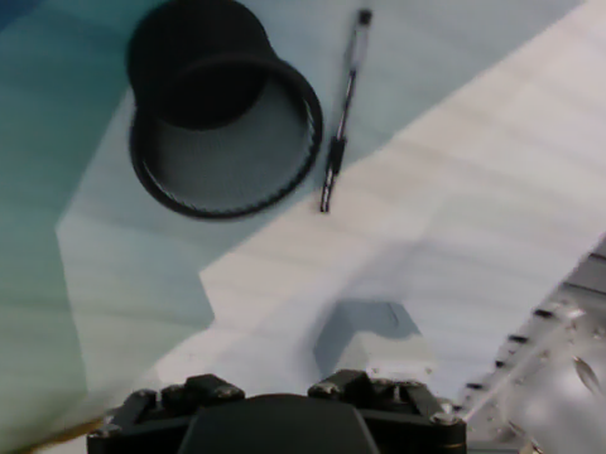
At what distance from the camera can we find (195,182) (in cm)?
30.2

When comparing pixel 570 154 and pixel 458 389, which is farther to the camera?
pixel 458 389

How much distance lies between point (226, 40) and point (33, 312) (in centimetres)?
27.2

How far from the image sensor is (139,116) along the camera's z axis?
0.24 meters

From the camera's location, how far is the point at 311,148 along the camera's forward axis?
280 mm

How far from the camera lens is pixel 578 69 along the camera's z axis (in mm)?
424

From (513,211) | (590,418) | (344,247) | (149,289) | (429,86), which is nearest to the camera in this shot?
(429,86)

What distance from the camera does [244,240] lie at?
1.404ft

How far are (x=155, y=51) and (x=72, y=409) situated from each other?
351 millimetres

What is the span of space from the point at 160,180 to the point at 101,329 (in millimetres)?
213

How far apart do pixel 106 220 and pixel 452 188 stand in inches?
10.43

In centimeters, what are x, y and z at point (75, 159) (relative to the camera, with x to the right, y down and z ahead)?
(-14.0, -4.2, 34.7)

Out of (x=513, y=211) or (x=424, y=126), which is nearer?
(x=424, y=126)

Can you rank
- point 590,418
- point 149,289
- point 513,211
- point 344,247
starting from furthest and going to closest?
point 590,418 → point 513,211 → point 344,247 → point 149,289

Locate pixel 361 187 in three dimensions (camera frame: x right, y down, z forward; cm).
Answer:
(4.4, -3.0, 43.1)

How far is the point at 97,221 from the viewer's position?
1.244ft

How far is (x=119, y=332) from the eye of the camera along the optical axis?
44.7 cm

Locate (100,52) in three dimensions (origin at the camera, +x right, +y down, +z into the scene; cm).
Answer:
(-11.1, -9.6, 31.2)

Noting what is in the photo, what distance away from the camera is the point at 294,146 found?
0.30 meters

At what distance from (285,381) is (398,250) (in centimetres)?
17.6

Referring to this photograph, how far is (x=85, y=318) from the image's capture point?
1.401 ft

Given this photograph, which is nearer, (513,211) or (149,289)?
(149,289)

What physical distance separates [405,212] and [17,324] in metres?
0.31
